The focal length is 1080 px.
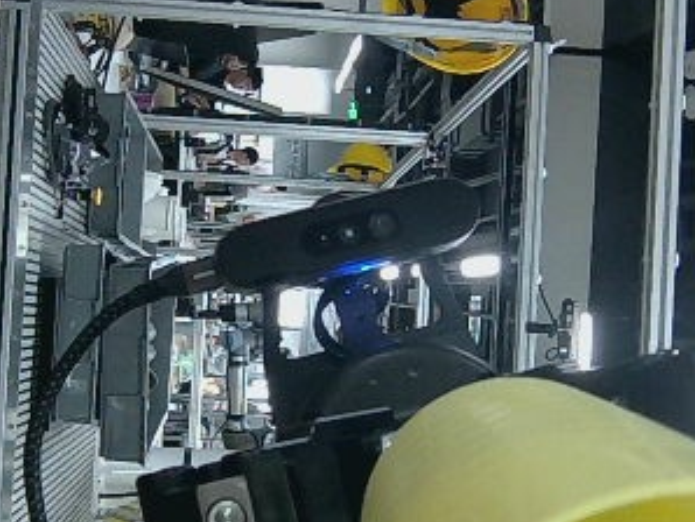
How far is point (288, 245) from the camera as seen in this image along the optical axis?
31.2 centimetres

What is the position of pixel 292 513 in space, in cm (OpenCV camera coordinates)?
(-1.6, 7.4, 31.2)

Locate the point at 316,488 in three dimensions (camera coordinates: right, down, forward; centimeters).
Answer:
(-0.9, 6.6, 31.0)

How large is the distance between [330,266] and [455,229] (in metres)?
0.039

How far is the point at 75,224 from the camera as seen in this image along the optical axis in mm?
2398

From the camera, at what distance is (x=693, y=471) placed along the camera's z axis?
13.2cm

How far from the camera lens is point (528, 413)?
173 millimetres

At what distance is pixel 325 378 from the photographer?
1.074 ft

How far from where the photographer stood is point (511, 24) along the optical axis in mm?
2106

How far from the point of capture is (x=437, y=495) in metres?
0.155

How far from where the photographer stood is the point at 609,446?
0.147 metres

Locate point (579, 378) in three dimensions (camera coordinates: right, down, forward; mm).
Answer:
(67, 34, 314)

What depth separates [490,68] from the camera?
2206 mm
